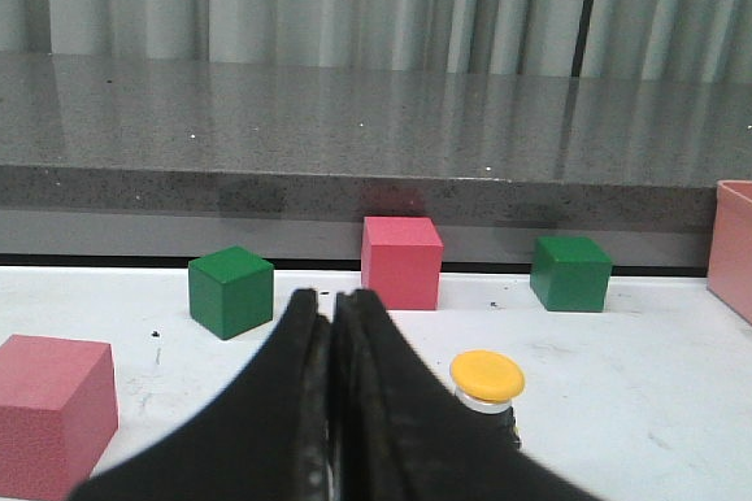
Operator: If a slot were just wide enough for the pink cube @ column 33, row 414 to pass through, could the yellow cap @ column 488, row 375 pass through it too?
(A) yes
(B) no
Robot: A
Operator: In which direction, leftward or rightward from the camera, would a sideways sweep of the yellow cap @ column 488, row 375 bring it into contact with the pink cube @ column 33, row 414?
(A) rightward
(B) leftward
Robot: B
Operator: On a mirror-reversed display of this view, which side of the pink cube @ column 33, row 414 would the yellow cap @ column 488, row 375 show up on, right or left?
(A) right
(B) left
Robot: B
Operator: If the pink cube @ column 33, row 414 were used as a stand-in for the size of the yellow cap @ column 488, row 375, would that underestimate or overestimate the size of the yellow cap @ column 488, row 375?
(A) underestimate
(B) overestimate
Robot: B
